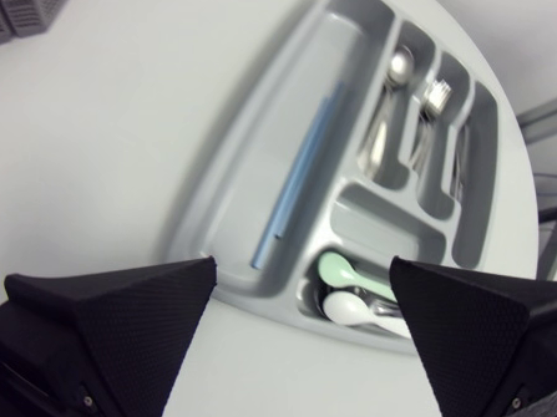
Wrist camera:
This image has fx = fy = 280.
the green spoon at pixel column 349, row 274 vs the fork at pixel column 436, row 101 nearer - the green spoon
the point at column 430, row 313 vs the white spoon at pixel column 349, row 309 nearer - the point at column 430, row 313
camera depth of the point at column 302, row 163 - 24 cm
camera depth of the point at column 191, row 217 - 18 cm
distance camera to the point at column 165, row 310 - 7 cm
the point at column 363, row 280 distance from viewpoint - 22 cm
